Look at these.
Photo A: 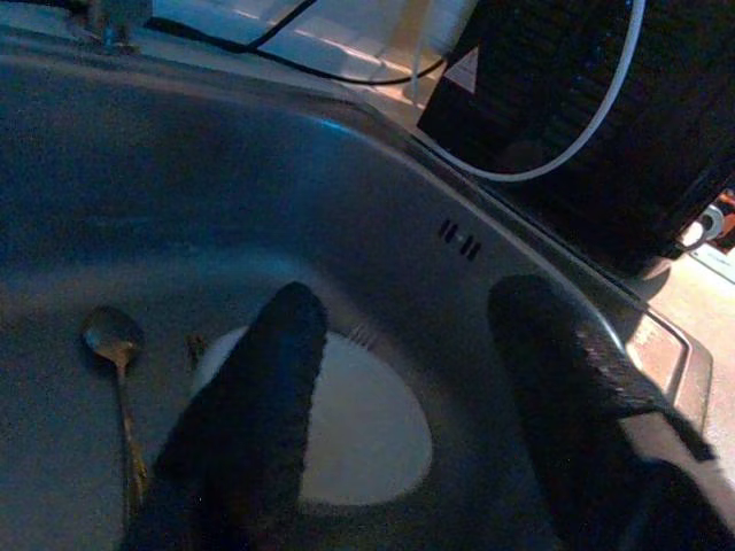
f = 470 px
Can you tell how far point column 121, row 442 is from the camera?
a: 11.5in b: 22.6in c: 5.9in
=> a
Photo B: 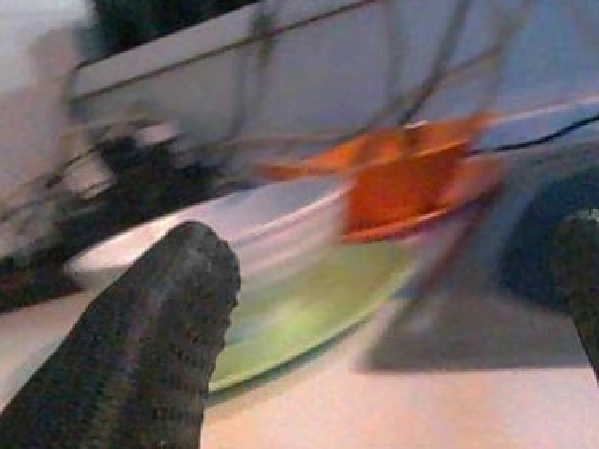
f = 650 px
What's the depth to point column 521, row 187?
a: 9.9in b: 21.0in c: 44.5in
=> b
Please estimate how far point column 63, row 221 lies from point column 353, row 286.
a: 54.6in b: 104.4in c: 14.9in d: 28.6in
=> c
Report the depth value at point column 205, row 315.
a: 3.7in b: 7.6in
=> a
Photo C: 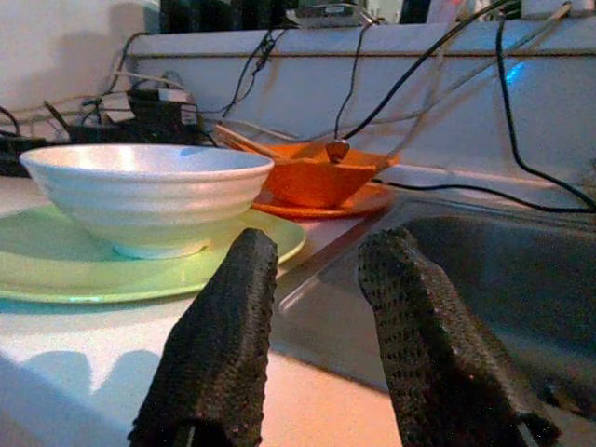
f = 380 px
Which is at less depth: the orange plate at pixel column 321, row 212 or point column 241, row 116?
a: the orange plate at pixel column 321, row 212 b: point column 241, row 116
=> a
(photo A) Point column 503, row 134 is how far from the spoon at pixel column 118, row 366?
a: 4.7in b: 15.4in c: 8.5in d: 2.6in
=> b
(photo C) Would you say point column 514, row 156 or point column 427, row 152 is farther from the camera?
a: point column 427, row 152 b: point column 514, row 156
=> a
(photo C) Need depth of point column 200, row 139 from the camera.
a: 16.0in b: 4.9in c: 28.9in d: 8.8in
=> c
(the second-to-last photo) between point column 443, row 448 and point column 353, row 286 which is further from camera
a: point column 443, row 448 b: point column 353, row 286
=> b
